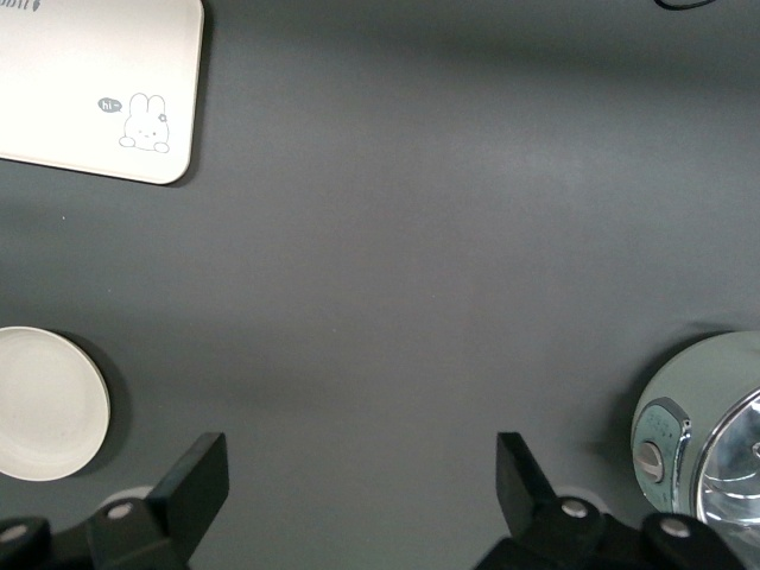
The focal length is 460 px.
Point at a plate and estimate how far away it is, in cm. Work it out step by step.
Location: (54, 392)
Opposite edges: (55, 334), (55, 479)
Apparent size = 479 - 334 = 145 px
True size ≈ 19.1 cm
Depth = focal length × true size / apparent size = 460 × 19.1 / 145 = 60.6 cm
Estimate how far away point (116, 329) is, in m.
0.570
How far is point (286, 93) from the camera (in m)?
0.517
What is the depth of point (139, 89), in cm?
52.3
